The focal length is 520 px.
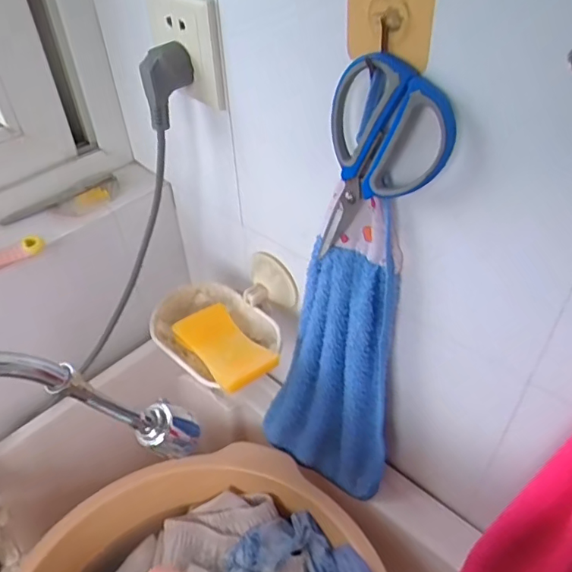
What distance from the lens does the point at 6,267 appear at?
498 millimetres

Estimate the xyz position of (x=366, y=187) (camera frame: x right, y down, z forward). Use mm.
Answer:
(55, -68, 358)

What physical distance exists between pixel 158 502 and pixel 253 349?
0.797ft

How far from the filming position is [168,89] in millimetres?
441

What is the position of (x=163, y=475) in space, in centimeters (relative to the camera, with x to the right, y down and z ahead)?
(-14.1, 21.8, 59.7)

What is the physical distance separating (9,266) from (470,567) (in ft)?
1.635

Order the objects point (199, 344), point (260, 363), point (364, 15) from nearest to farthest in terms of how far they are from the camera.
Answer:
point (364, 15) → point (260, 363) → point (199, 344)

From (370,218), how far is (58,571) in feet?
1.587

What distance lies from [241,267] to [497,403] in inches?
11.75

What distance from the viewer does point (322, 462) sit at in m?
0.572

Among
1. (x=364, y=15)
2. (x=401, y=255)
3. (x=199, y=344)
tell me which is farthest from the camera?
(x=199, y=344)

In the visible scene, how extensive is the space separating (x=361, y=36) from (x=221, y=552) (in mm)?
529

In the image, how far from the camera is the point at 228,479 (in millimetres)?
600

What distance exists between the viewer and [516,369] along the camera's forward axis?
380 millimetres

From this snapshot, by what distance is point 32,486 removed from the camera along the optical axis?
58.4cm

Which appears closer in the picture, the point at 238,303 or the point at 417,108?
the point at 417,108

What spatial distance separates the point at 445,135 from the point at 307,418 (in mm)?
347

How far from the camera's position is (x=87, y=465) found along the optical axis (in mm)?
615

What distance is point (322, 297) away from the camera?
17.61 inches

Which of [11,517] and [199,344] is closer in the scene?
[199,344]

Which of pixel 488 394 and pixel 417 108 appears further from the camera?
pixel 488 394

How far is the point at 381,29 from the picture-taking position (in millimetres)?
306

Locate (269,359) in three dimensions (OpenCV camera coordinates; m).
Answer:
(-0.014, 0.065, 0.458)
